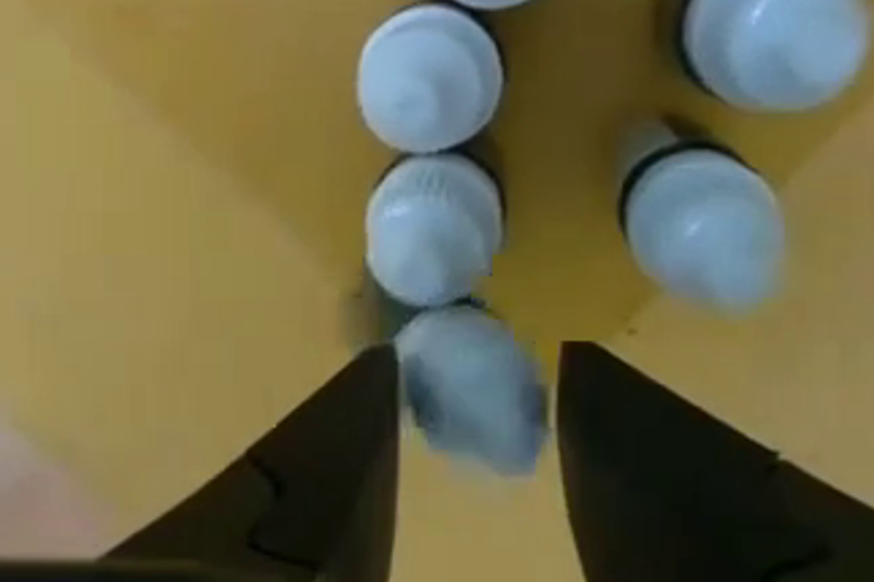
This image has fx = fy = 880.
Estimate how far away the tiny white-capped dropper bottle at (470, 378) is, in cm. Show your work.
True span ≈ 2.1 cm
Endpoints: (460, 308), (484, 466)
Apparent span = √((484 − 460)² + (466 − 308)²) = 160 px
Depth = focal length × true span ÷ apparent span = 880 × 2.1 ÷ 160 = 11.6 cm
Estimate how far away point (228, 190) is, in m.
0.151
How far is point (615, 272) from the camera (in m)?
0.144
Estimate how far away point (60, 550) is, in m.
0.180
